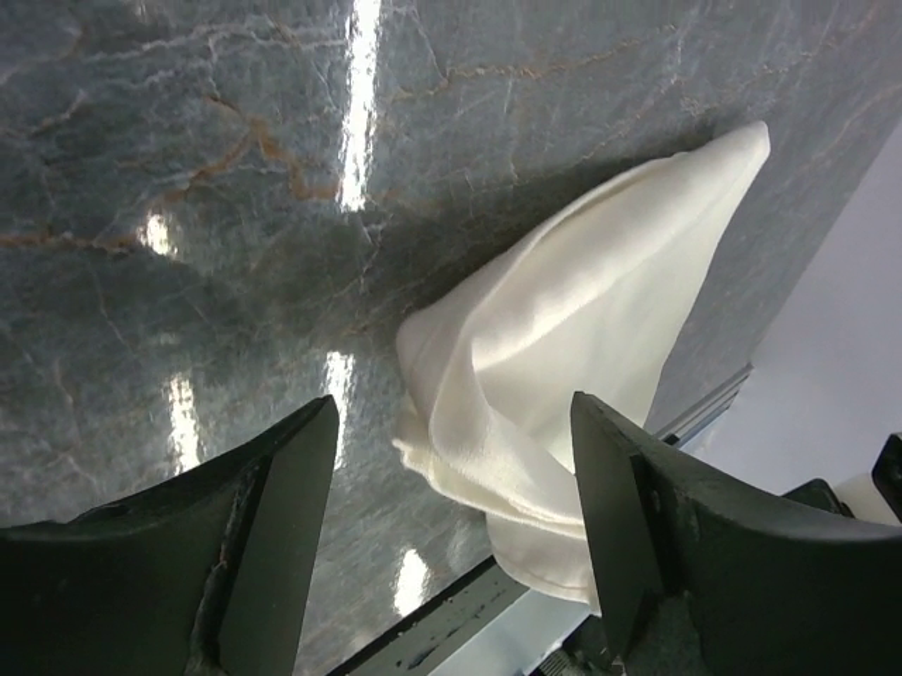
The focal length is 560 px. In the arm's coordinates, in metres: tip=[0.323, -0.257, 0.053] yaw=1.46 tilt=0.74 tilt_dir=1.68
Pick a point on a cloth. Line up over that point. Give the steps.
Cloth: pixel (509, 457)
Going straight down, the gripper lands at: (439, 398)
Gap right in the picture ≈ 0.014 m
Gap up in the picture ≈ -0.023 m
Picture right, in the arm's axes = (cos(yaw), sin(yaw)) = (cos(1.46), sin(1.46)) = (0.111, 0.994)
Picture up, in the arm's axes = (-sin(yaw), cos(yaw)) = (-0.994, 0.111)
Move = gap right × picture right + gap up × picture up = 0.014 × (0.111, 0.994) + (-0.023) × (-0.994, 0.111) = (0.024, 0.011) m
Goal = tip + move = (0.323, -0.257) + (0.024, 0.011) = (0.347, -0.246) m
Length of the move = √(0.024² + 0.011²) = 0.026 m
Lined up before moving (within 0.02 m)? 0.026 ≥ 0.02, so no
